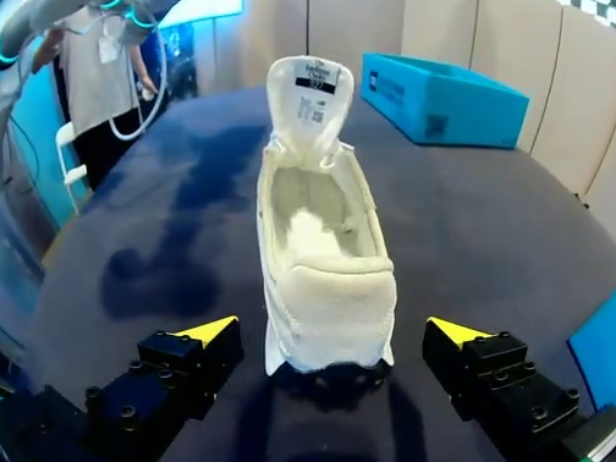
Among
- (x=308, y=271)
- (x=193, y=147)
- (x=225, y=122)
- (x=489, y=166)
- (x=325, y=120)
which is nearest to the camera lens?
(x=308, y=271)

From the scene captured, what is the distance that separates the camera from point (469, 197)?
311mm

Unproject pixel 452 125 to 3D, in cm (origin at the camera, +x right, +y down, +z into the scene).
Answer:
(27.2, -20.4, 40.6)

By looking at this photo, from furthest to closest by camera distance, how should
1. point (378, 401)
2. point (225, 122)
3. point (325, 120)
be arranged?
point (225, 122) → point (325, 120) → point (378, 401)

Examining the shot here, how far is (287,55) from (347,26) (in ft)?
1.594

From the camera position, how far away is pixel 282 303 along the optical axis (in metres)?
0.106

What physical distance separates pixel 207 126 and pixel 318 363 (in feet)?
1.946

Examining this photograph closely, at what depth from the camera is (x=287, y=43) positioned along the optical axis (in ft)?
4.925

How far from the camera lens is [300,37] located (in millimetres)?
1462

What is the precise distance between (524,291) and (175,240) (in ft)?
1.294

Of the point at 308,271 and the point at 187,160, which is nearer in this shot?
the point at 308,271

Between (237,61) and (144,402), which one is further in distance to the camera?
(237,61)

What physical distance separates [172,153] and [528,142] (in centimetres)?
269.4

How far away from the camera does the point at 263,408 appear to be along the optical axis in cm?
14.9

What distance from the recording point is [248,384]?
16.3 centimetres

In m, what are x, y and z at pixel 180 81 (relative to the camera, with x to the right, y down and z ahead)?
(-1.104, -1.235, 1.703)

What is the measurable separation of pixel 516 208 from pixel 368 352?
352 mm

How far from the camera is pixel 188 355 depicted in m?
0.070

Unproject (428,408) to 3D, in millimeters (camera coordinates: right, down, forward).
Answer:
(83, 129, 138)

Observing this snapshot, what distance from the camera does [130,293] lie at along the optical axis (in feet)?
0.724

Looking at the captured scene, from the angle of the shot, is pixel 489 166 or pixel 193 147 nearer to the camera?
pixel 489 166

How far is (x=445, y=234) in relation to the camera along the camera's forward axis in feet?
0.861

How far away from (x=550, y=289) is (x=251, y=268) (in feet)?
1.091
